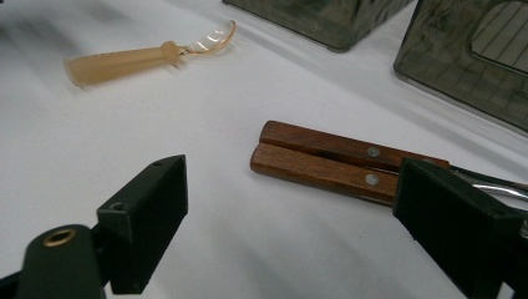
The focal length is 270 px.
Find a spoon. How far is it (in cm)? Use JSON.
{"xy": [94, 69], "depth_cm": 19.4}
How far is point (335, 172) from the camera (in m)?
0.134
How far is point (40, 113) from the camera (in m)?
0.187
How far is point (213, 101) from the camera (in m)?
0.183
